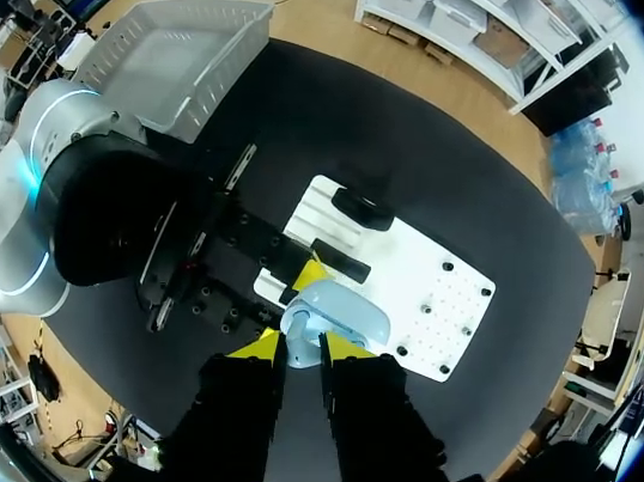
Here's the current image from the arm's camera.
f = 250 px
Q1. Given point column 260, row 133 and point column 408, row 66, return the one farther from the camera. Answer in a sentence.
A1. Point column 408, row 66 is the farther one.

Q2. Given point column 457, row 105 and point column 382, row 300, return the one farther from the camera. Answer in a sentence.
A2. Point column 457, row 105 is the farther one.

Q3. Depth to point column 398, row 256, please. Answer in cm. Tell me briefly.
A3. 29.3 centimeters, roughly.

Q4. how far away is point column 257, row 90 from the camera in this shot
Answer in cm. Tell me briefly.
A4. 30.0 centimeters.

